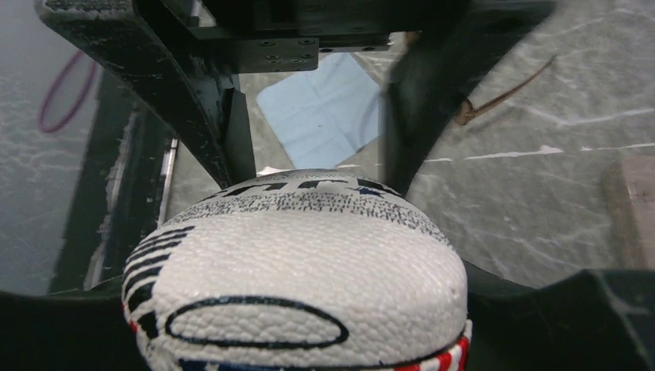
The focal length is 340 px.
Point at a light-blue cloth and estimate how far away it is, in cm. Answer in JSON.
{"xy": [319, 106], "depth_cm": 40.4}
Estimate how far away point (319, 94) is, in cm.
41.0
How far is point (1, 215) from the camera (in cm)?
39.8
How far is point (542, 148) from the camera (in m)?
0.354
